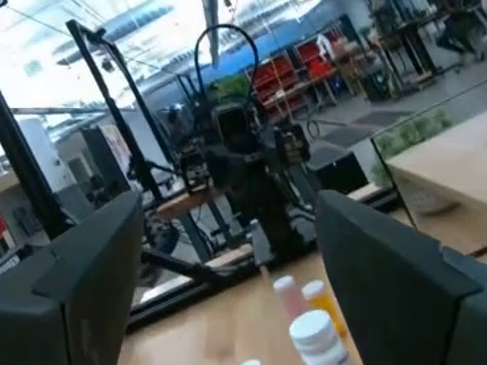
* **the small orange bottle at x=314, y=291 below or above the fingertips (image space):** below
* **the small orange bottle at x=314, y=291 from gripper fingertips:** 41.5 centimetres
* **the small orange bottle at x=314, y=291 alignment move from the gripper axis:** right: 12.0 centimetres; down: 27.4 centimetres
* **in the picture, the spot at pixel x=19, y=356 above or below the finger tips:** below
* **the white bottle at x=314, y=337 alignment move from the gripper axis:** right: 8.9 centimetres; down: 23.1 centimetres
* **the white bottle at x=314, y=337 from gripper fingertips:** 30.7 centimetres
